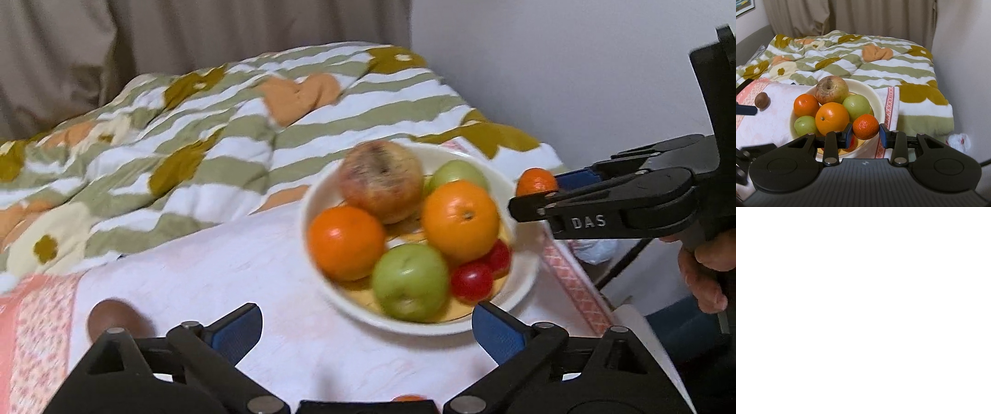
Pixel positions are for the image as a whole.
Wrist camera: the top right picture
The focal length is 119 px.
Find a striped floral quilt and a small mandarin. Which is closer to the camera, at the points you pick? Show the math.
Striped floral quilt: at (863, 56), depth ≈ 74.0 cm
Small mandarin: at (866, 126), depth ≈ 12.7 cm
Depths: 12.7 < 74.0
Closer: small mandarin
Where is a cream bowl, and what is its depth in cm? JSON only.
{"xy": [878, 97], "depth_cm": 24.4}
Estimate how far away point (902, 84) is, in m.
0.509
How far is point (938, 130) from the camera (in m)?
0.341
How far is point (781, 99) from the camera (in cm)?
29.9
